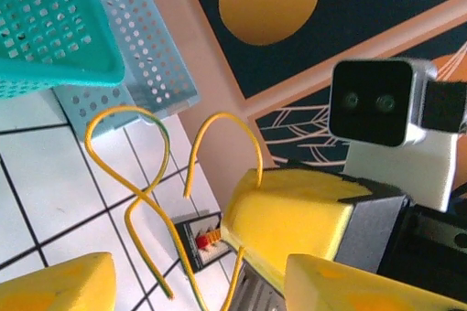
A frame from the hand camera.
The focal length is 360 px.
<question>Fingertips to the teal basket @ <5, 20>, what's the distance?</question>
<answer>12.9 inches</answer>
